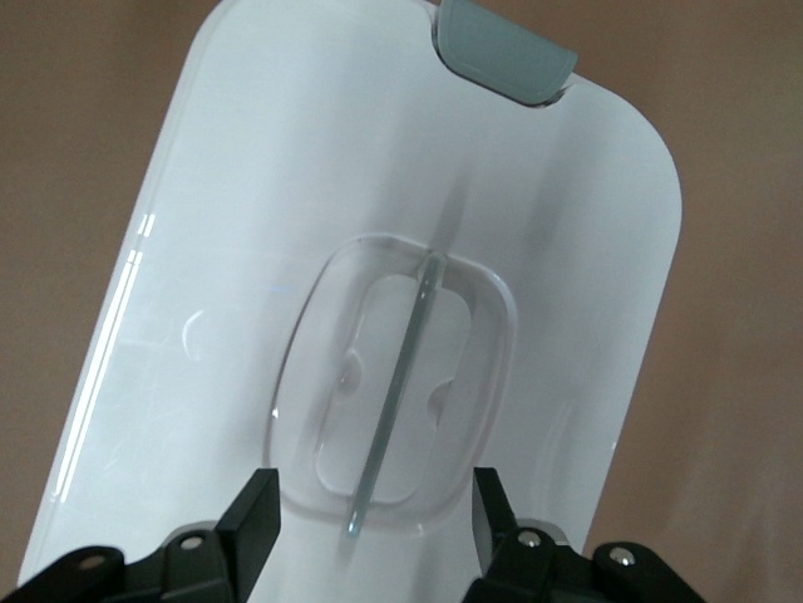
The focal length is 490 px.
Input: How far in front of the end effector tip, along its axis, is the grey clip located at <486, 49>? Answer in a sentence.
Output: For the fingertips to be even with the grey clip located at <486, 49>, the arm must advance 6.9cm.
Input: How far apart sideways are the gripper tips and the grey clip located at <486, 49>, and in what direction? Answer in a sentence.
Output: Relative to the jaws, the side-to-side position of the grey clip located at <486, 49> is 4.7cm right.
